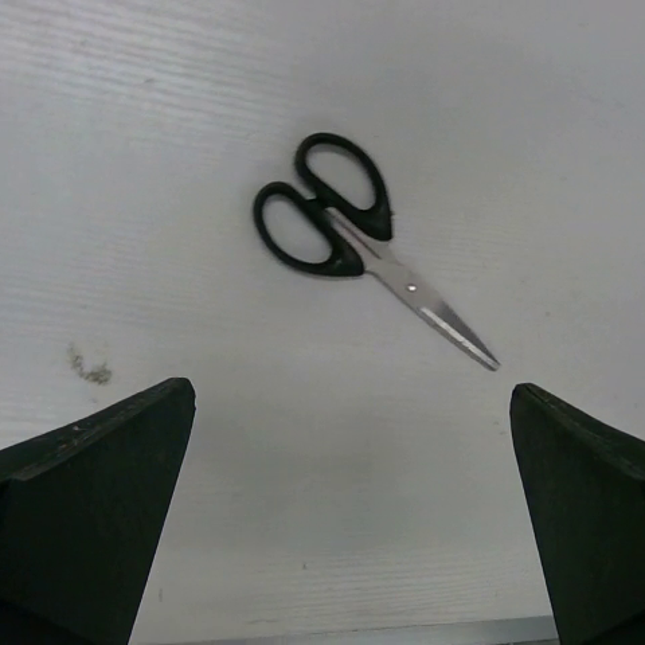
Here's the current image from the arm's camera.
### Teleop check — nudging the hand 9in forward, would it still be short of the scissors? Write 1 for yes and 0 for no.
0

